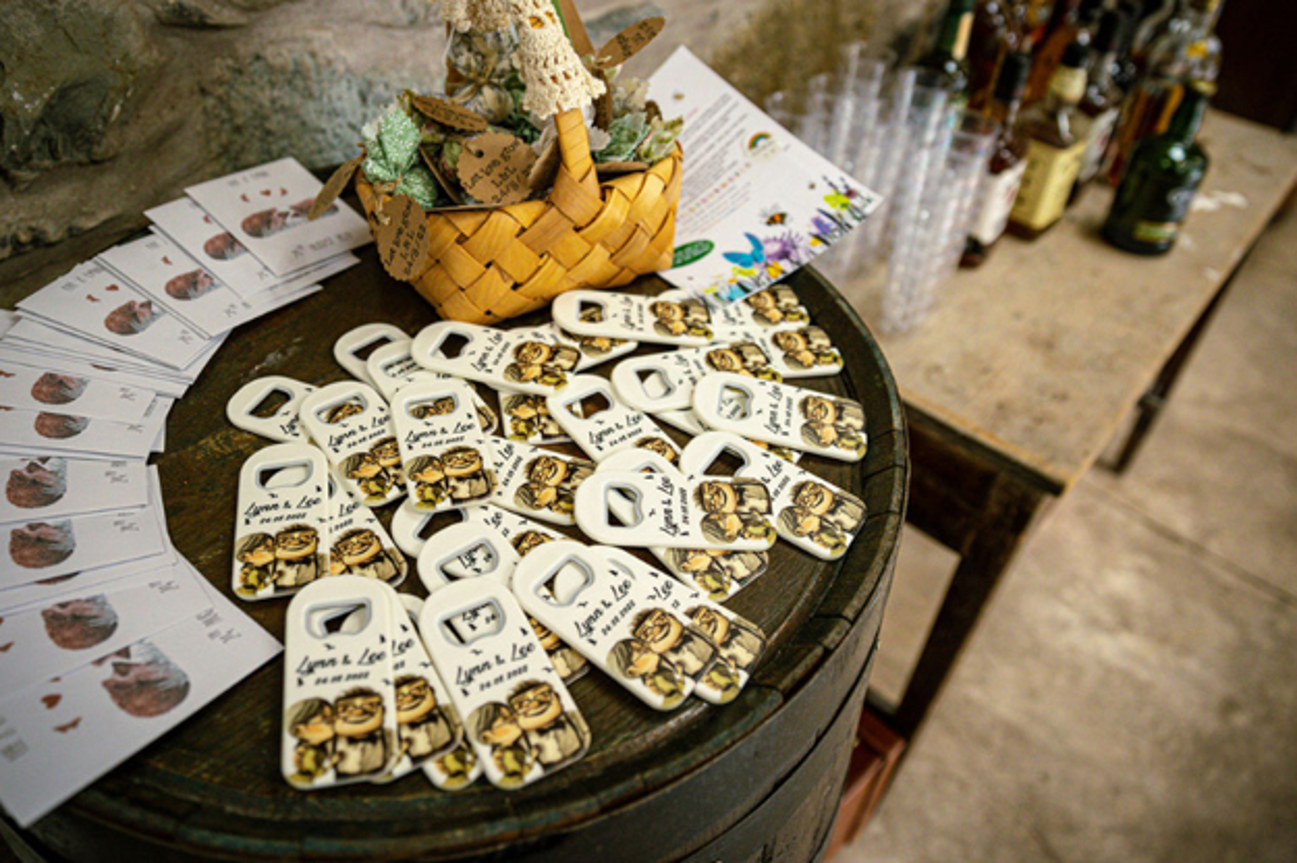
- Tell me the distance from the viewpoint to the liquor bottle near (1001, 162). Say it as you would aloud.
- one hundred eleven centimetres
- Tell me the distance from the viewpoint to the green glass bottle near (1161, 181). Say it as you would aloud.
- one hundred fifteen centimetres
- Tell me the distance from the viewpoint to the printed card near (108, 710). Say it as you would aloud.
- fifty centimetres
